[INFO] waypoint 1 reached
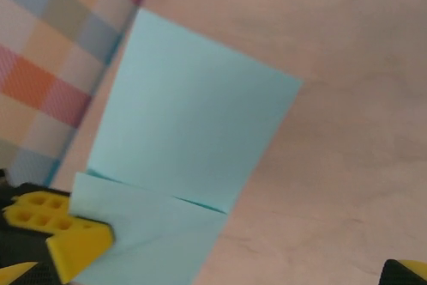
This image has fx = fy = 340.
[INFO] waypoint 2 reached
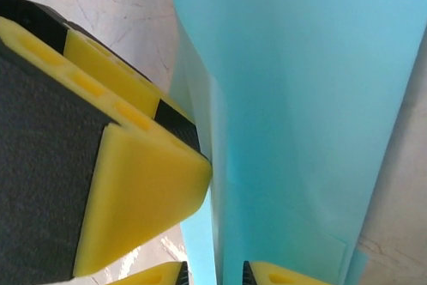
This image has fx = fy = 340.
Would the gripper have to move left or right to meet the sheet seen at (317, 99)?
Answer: right
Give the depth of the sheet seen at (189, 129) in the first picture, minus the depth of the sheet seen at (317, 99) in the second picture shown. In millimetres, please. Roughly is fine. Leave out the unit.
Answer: 99
